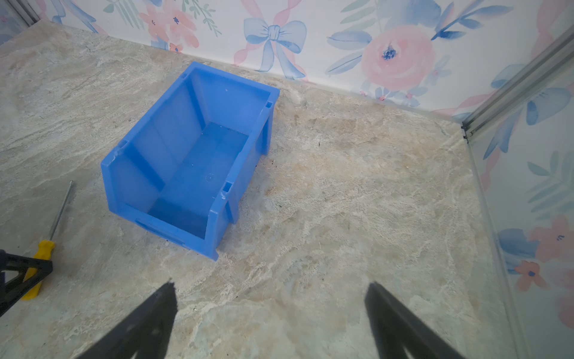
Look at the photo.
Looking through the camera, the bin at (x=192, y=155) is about 0.376 meters away.
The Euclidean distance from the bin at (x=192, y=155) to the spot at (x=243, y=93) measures 0.144 meters.
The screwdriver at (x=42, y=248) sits 0.282 meters from the camera.
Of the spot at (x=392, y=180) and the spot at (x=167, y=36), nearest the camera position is the spot at (x=392, y=180).
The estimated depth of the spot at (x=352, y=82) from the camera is 0.497 meters.
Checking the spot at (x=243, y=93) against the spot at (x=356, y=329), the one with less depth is the spot at (x=356, y=329).
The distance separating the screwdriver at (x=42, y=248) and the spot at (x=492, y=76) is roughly 0.837 meters.
